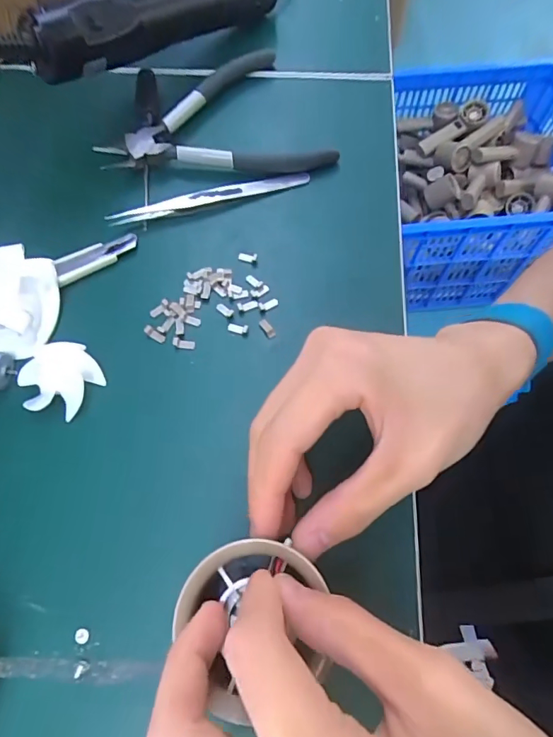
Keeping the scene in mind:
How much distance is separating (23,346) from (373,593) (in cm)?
22.4

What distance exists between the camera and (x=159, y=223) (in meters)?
0.293

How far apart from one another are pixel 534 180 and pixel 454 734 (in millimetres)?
1053

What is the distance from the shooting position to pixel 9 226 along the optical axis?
0.397 m

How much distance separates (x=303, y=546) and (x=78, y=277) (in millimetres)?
202

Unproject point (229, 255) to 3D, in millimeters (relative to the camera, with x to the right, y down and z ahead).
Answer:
(-29, -69, 284)

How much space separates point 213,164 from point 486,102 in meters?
0.910

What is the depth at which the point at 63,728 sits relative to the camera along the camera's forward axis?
0.670 ft

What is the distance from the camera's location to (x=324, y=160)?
1.001 ft

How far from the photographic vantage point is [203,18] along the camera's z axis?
0.320m

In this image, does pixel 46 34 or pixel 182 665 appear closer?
pixel 182 665

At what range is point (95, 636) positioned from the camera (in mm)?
209

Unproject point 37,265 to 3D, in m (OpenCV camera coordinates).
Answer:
(-0.137, -0.059, 0.265)

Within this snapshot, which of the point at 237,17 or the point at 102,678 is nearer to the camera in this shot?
the point at 102,678

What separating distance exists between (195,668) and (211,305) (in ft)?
0.602

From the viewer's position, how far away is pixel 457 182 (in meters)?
0.919

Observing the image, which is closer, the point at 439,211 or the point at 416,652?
the point at 416,652

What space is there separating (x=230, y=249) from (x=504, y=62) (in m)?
2.167

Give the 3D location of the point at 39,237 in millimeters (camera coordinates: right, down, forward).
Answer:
(-208, -116, 408)

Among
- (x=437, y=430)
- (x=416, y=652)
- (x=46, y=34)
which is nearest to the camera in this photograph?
(x=416, y=652)

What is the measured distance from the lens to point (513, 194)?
0.911 metres

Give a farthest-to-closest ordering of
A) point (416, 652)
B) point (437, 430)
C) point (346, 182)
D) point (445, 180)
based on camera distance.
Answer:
point (445, 180)
point (346, 182)
point (437, 430)
point (416, 652)

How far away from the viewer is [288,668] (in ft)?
0.407
